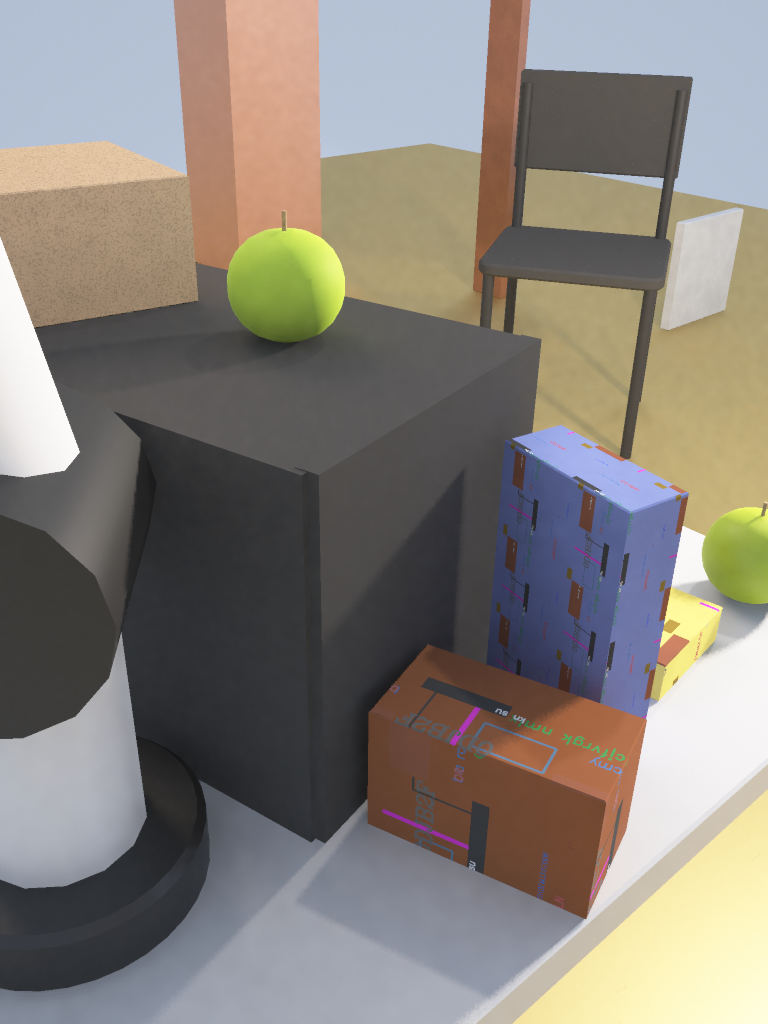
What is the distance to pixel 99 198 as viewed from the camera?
1.775ft

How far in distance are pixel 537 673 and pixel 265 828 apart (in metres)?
0.168

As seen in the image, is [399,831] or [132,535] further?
[399,831]

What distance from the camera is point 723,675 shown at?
2.063ft

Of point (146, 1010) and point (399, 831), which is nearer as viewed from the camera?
point (146, 1010)

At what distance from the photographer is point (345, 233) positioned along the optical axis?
176.03 inches

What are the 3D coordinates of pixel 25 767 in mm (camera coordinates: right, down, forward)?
(-145, 103, 402)

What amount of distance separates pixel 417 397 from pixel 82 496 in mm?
174

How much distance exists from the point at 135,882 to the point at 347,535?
7.07 inches

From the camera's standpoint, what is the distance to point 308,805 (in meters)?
0.493

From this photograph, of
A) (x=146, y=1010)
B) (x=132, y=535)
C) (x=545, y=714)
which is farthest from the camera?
(x=545, y=714)

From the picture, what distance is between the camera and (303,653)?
0.448 metres

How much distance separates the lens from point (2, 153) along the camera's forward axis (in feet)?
2.008

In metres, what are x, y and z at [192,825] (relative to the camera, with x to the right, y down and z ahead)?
(-0.090, 0.147, 0.468)

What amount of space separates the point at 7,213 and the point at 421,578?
0.942 feet

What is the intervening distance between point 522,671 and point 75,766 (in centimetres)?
25.7

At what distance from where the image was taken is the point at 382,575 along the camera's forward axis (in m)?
0.473

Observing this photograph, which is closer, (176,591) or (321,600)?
(321,600)

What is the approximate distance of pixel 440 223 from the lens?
466.8cm

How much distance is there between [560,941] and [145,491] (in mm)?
278

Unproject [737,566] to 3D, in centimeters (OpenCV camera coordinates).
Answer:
(23.7, 3.7, 66.8)

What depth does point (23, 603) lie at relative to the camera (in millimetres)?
344

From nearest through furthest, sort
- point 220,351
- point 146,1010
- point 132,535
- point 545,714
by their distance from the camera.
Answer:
point 132,535, point 146,1010, point 545,714, point 220,351
